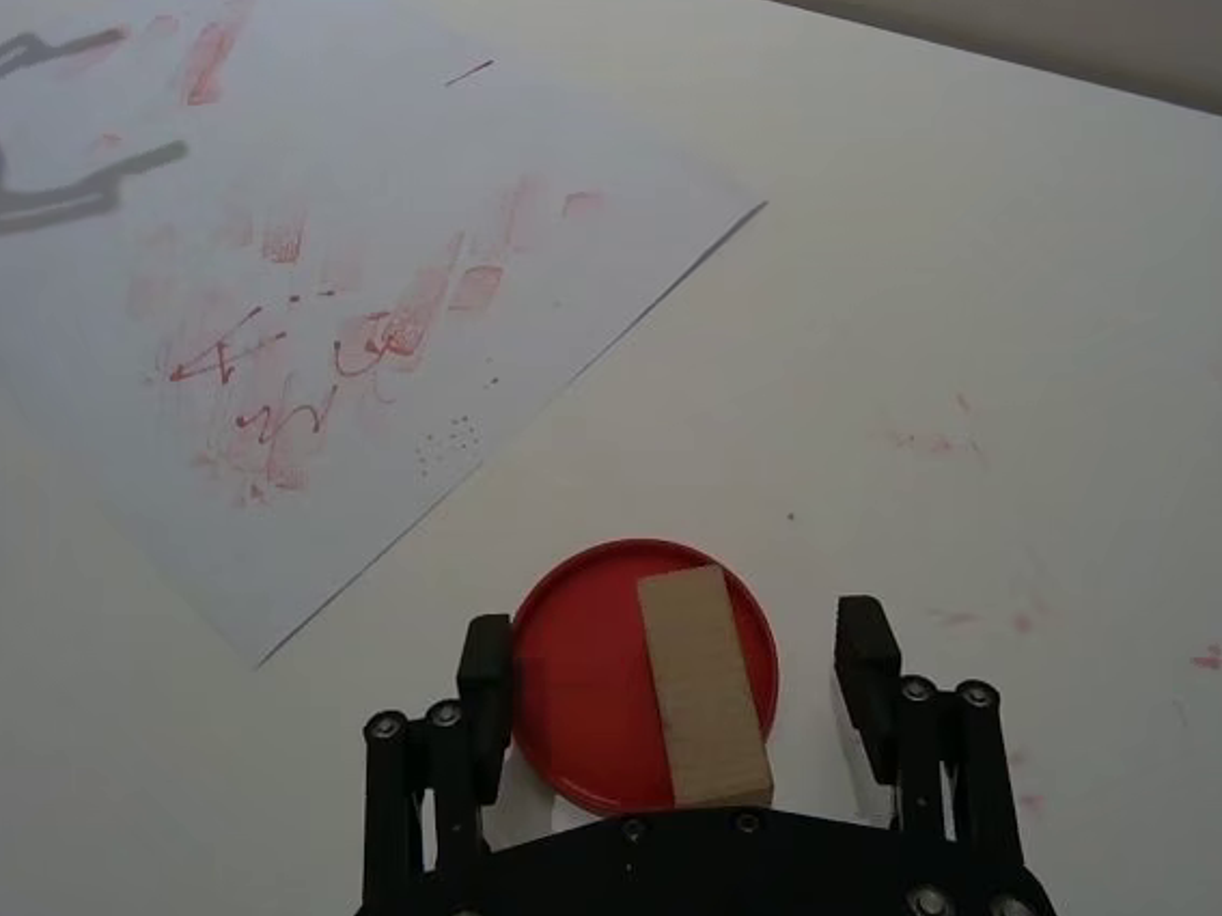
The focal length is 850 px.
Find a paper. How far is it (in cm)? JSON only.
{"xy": [292, 307], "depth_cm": 27.0}
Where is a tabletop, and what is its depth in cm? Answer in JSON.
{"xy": [1087, 285], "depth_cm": 26.7}
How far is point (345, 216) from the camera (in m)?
0.290
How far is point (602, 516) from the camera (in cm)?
22.9
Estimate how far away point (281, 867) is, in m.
0.186
